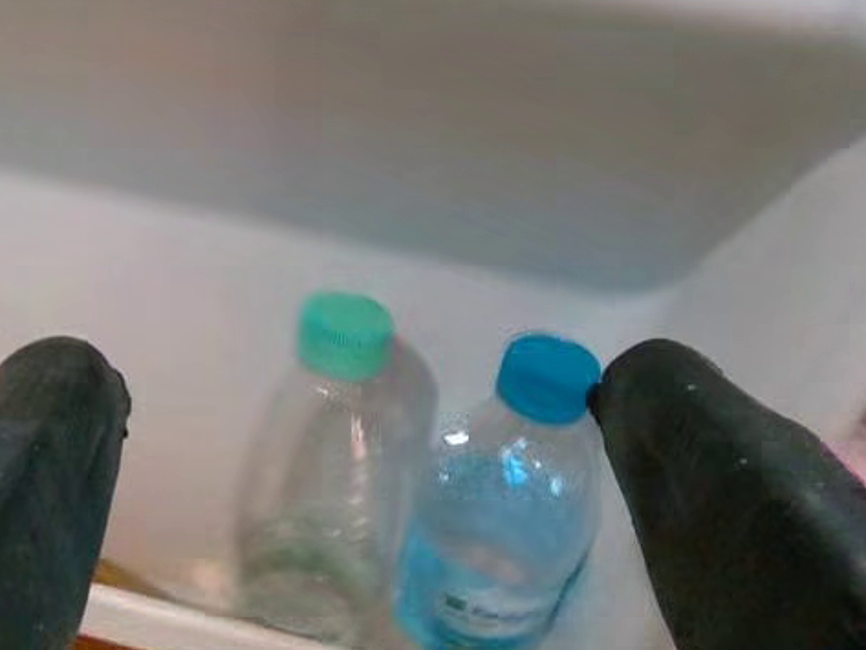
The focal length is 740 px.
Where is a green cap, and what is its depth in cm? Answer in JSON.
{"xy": [345, 330], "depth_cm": 23.5}
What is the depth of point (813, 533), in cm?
6.1
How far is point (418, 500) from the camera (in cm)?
23.6
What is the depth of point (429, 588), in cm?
23.3
